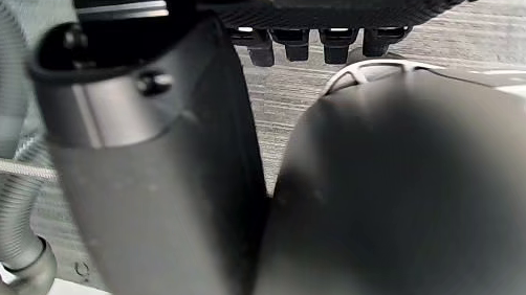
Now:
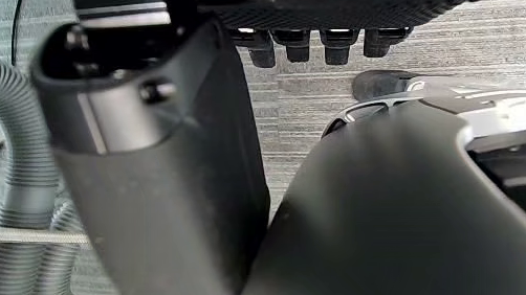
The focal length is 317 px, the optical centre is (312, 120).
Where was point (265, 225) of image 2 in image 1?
on the gripper
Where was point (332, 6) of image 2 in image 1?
on the gripper
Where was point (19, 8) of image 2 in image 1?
out of view
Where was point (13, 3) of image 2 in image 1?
out of view
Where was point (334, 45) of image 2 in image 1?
on the gripper
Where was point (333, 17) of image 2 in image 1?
on the gripper
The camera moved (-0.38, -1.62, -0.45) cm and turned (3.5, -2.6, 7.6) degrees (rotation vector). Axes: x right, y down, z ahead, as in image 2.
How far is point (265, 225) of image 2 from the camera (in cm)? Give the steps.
Same point in image 1: it moves with the camera, so can't triangulate
Estimated depth ≈ 7.3 cm
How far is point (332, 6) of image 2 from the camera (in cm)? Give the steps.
Same point in image 1: it moves with the camera, so can't triangulate
Estimated depth ≈ 6.7 cm
